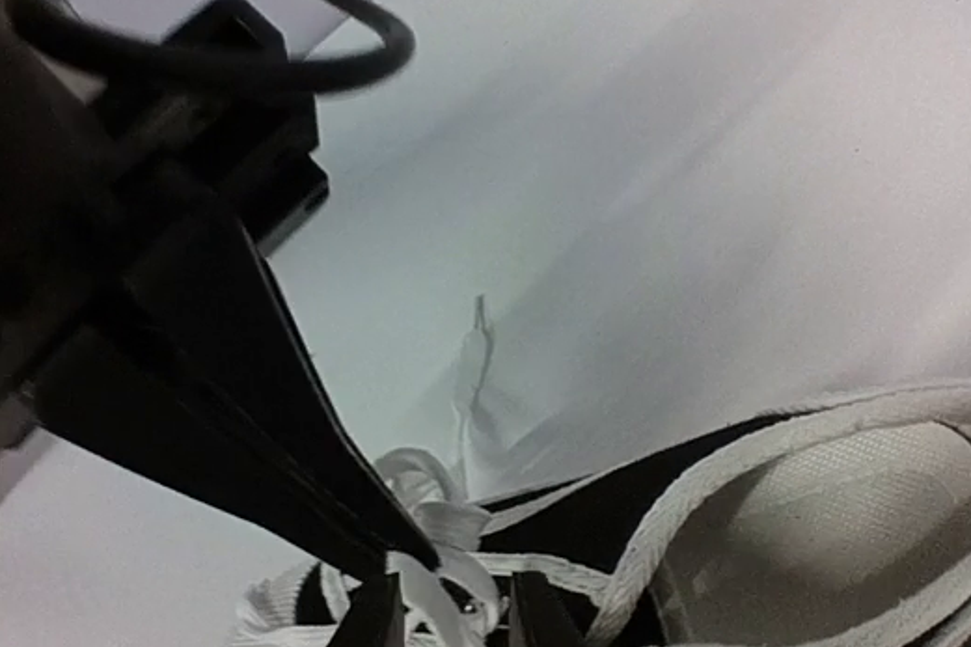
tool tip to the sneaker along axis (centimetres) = 2
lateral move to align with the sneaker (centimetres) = 9 right
